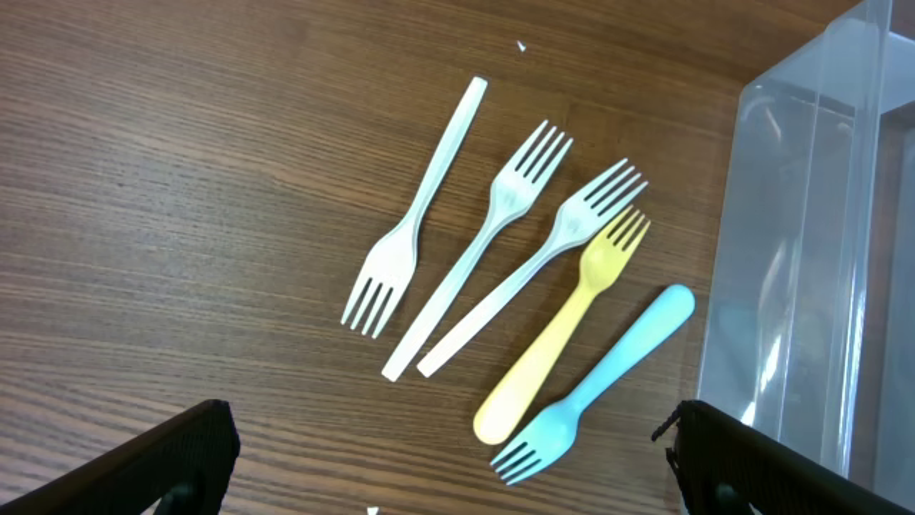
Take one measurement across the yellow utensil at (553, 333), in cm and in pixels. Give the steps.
Real span ≈ 16.5 cm
Edge pixels: (482, 441), (636, 210)
Span in the image = √((636 - 482)² + (441 - 210)²) = 278 px
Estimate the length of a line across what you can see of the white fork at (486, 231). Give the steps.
Real span ≈ 17.8 cm
Edge pixels: (389, 378), (556, 128)
Span in the image = √((556 - 389)² + (378 - 128)²) = 301 px
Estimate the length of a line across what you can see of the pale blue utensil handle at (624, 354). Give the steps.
Real span ≈ 10.0 cm
Edge pixels: (573, 406), (689, 290)
Span in the image = √((689 - 573)² + (406 - 290)²) = 164 px
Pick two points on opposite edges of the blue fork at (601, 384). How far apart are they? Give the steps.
Real span ≈ 15.6 cm
Edge pixels: (504, 480), (693, 295)
Span in the image = √((693 - 504)² + (480 - 295)²) = 264 px
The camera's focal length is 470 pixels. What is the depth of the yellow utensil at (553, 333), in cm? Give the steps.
Depth = focal length · real span / span in the image = 470 · 16.5 / 278 = 27.9 cm
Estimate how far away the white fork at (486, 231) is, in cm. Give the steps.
Depth = focal length · real span / span in the image = 470 · 17.8 / 301 = 27.8 cm
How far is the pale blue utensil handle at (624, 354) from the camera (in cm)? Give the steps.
Depth = focal length · real span / span in the image = 470 · 10.0 / 164 = 28.7 cm
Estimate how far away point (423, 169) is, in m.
0.27
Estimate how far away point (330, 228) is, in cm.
25.5
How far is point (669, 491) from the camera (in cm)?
26.9
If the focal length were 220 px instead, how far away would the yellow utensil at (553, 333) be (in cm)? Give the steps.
Depth = focal length · real span / span in the image = 220 · 16.5 / 278 = 13.1 cm
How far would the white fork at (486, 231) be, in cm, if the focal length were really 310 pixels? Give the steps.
Depth = focal length · real span / span in the image = 310 · 17.8 / 301 = 18.3 cm
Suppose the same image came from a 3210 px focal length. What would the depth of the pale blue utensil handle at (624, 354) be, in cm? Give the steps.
Depth = focal length · real span / span in the image = 3210 · 10.0 / 164 = 195.7 cm
